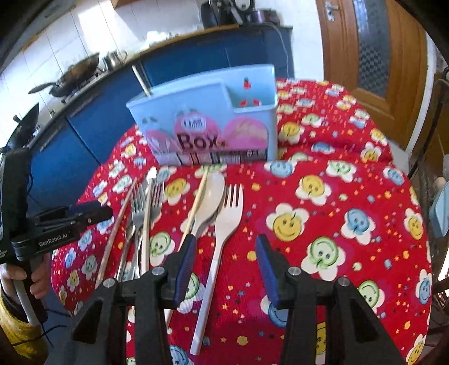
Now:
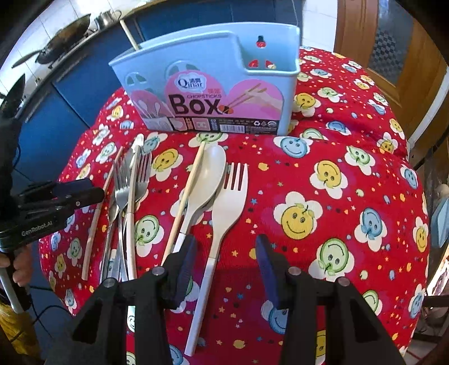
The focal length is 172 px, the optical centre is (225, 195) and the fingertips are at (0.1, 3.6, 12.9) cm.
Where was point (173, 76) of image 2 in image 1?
[179, 118]
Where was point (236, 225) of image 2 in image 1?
[234, 234]
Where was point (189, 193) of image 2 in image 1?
[195, 212]
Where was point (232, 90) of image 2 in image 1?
[226, 127]
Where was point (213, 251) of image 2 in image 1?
[216, 256]
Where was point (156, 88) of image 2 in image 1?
[166, 128]
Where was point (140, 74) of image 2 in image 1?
[153, 116]
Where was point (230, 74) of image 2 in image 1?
[223, 115]
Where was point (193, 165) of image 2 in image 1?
[198, 189]
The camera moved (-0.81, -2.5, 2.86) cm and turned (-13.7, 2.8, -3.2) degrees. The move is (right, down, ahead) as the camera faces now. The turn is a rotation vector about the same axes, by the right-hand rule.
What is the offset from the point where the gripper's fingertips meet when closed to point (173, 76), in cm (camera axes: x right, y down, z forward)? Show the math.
In image 1: (179, 118)
Lens distortion: too large to triangulate
Depth by eye ≈ 12.2 cm
Right of the camera ≈ -4.6 cm
Down from the camera ≈ -10.6 cm
Offset = (right, down, depth) − fingertips = (-4.6, -10.6, 12.2) − (0.1, 3.6, 12.9) = (-4.7, -14.2, -0.7) cm
If I closed now, would that point be between the fingertips? no
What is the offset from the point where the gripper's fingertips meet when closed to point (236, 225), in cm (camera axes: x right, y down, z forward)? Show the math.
In image 1: (234, 234)
Lens distortion: small
Without the rotation = (234, 234) rotated by (13.7, -2.8, 3.2) degrees = (224, 192)
Shift in y = 192 − 225 = -33 px
Pixels from centre = 192 − 195 = -3 px
Depth = (focal length × move down − pixels from centre × move ahead) / shift = (172 × (-2.5) − (-3) × 2.86) / (-33) = (-430 − (-8.58)) / (-33) = -421.42 / (-33) = 12.8 cm
Right of the camera = (x − centre x) × depth / focal length = (236 − 225) × 12.8 / 172 = 0.8 cm
Down from the camera = (y − centre y) × depth / focal length = (225 − 195) × 12.8 / 172 = 2.2 cm
Offset = (right, down, depth) − fingertips = (0.8, 2.2, 12.8) − (0.1, 3.6, 12.9) = (0.7, -1.4, -0.1) cm
If I closed now, would that point be between the fingertips? maybe
